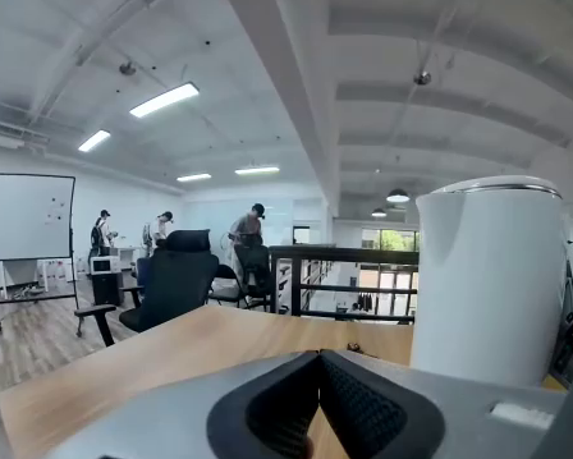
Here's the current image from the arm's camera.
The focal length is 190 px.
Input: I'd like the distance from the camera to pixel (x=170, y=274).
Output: Pixel (x=170, y=274) sits about 1.19 m away.
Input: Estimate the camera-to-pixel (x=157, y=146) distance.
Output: I'd estimate 4.93 m.
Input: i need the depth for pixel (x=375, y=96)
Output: It's roughly 2.90 m from the lens.
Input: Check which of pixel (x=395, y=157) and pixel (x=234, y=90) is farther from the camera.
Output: It's pixel (x=395, y=157).
